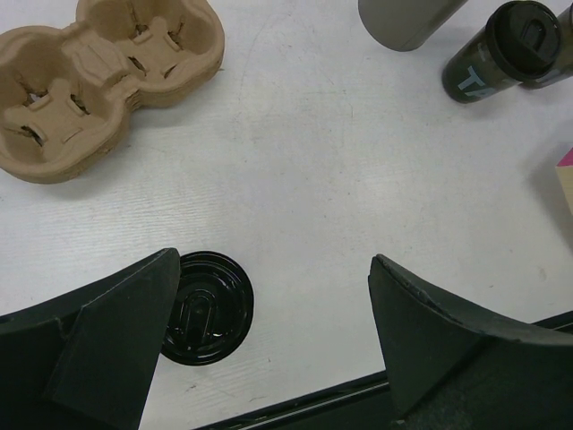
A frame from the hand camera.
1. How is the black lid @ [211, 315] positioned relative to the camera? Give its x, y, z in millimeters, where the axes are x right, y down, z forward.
(-64, 85, 308)
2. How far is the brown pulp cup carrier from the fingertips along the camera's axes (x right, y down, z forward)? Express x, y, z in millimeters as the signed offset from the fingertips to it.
(-169, -130, 139)
